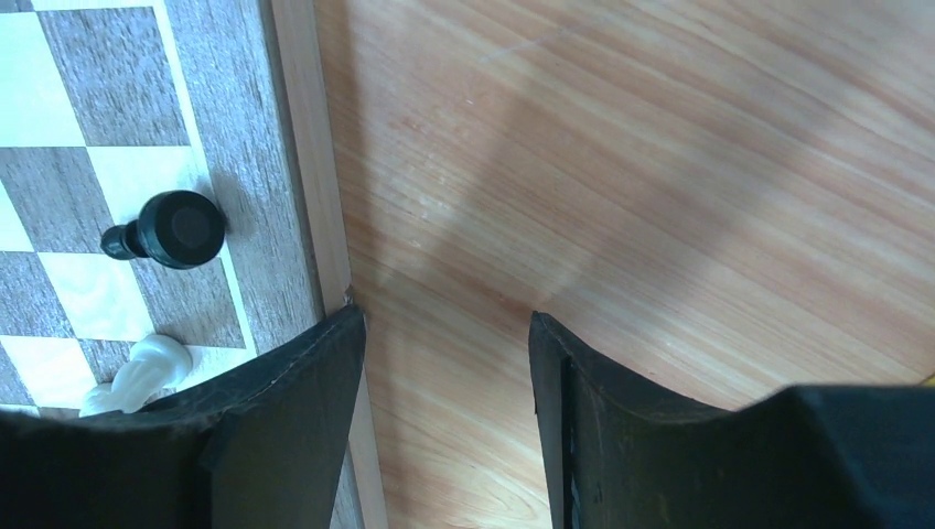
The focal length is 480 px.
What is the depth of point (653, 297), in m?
0.142
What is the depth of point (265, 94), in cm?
12.6
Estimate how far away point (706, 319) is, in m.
0.143
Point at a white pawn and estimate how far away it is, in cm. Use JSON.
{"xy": [157, 368], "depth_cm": 15.9}
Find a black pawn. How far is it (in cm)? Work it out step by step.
Pixel: (173, 236)
Edges: (158, 262), (170, 192)
Apparent size = √((170 - 158)² + (262 - 192)²) = 71 px
Physical size ≈ 2.0 cm
Distance = focal length · physical size / apparent size = 480 · 2.0 / 71 = 13.5 cm
